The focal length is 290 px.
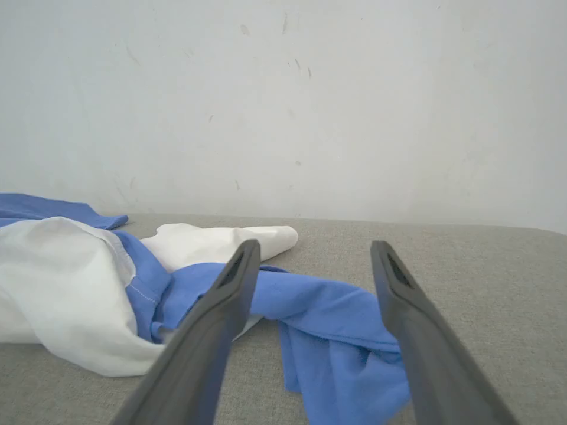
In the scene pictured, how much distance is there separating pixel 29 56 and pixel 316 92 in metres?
0.523

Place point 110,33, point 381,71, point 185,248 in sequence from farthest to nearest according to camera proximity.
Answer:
point 110,33 → point 381,71 → point 185,248

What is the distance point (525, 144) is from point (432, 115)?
0.554ft

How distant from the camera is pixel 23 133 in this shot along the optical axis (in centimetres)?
63.9

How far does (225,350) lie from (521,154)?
58.0cm

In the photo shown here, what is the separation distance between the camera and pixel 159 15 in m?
0.470

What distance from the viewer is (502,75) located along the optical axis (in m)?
0.403

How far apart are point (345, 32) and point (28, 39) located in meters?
0.552

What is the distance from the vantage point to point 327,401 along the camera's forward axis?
17.3 centimetres

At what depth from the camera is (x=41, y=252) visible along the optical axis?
24.4cm

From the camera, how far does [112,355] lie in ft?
0.679

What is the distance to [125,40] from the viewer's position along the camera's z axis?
501mm

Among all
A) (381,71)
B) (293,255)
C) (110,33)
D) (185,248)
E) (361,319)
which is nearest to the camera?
(361,319)

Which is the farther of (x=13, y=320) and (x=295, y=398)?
(x=13, y=320)

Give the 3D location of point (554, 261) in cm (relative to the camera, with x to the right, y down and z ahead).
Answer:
(32.5, 6.0, 31.1)

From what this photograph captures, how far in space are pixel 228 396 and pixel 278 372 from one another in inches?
1.42

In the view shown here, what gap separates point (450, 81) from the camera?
0.425m

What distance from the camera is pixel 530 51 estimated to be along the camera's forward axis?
380 mm

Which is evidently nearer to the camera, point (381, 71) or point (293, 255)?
point (293, 255)

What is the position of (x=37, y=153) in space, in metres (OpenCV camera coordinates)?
(-0.518, -0.125, 0.657)

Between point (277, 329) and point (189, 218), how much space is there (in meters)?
0.273

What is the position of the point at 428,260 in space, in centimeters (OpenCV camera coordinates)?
(16.5, 5.5, 31.8)

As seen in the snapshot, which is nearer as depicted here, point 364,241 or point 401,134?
point 364,241
